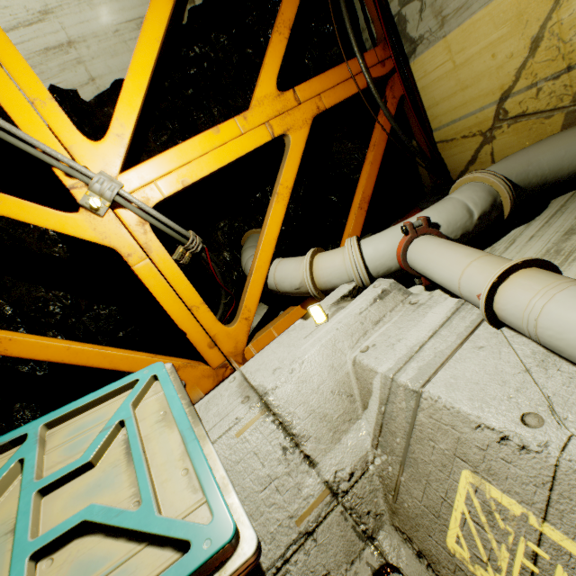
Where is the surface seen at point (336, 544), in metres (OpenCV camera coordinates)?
(0.28, 1.48, 1.66)

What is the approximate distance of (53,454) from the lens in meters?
1.89

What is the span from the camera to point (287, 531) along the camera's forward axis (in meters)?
1.72

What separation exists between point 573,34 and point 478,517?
4589mm

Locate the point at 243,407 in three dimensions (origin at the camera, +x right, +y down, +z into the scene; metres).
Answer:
(-0.34, 0.91, 2.21)

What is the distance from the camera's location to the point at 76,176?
2.72 metres

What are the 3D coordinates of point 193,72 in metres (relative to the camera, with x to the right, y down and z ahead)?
(-1.50, -3.41, 4.55)

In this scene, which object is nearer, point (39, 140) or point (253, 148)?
point (39, 140)

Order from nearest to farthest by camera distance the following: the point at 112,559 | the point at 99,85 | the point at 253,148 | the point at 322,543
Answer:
the point at 112,559
the point at 322,543
the point at 253,148
the point at 99,85

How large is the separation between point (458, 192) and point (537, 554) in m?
2.87

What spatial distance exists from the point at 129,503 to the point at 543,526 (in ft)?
6.34

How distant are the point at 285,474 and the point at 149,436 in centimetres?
94

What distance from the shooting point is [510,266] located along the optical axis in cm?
162

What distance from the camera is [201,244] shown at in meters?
3.55

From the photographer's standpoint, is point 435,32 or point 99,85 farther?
point 99,85

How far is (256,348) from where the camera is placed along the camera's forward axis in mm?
3756

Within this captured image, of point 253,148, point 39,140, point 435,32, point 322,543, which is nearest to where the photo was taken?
point 322,543

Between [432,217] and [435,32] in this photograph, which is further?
[435,32]

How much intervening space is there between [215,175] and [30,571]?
191 inches

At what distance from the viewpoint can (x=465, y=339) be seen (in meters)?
1.83

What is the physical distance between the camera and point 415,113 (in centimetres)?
447

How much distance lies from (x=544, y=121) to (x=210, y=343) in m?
4.97

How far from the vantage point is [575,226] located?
2660mm
